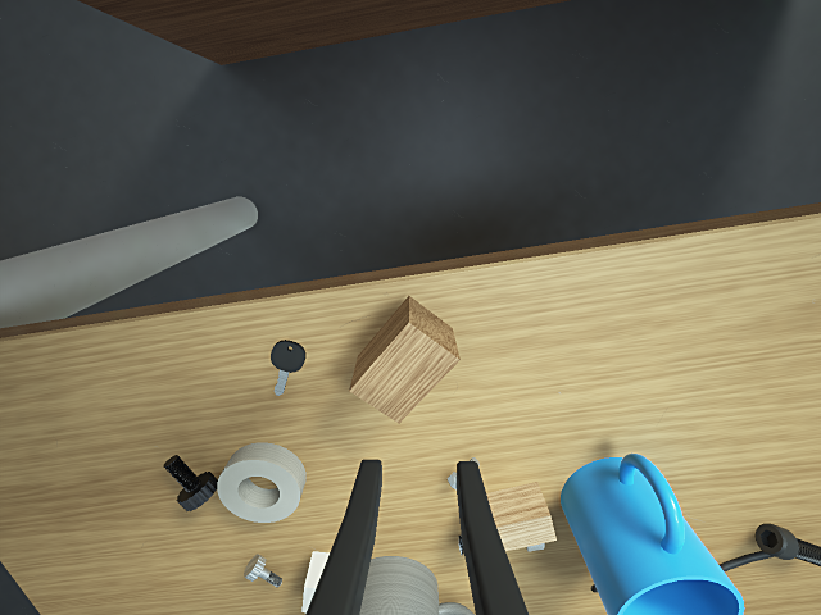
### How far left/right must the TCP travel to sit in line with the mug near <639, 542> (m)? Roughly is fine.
From here, 0.14 meters right.

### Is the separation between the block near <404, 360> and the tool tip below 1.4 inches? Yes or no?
No.

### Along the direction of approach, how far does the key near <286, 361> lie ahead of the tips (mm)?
Approx. 126 millimeters.

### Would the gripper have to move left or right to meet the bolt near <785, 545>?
Right, I think.

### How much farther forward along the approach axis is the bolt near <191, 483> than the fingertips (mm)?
113 millimeters along the approach axis.

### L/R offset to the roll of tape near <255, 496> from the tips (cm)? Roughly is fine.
Estimate: 13 centimeters left.

